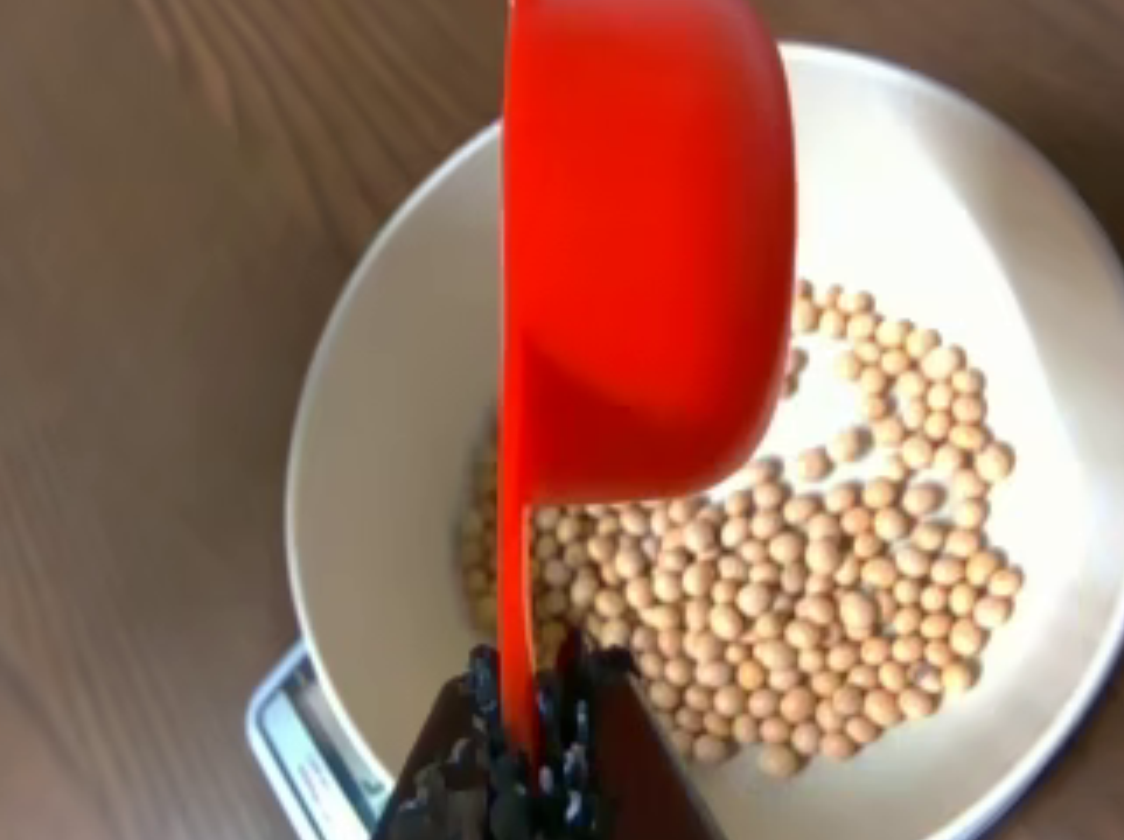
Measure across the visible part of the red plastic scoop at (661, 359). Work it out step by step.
Physical span ≈ 2.5 cm
Opposite edges: (507, 358), (784, 360)
Apparent span = √((784 − 507)² + (360 − 358)²) = 277 px
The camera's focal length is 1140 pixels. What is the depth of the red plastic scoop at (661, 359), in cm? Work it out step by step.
Depth = focal length × physical span / apparent span = 1140 × 2.5 / 277 = 10.3 cm
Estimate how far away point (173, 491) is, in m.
0.399
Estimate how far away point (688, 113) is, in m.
0.099
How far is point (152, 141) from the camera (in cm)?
46.7
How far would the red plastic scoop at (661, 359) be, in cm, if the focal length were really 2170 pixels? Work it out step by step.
Depth = focal length × physical span / apparent span = 2170 × 2.5 / 277 = 19.6 cm
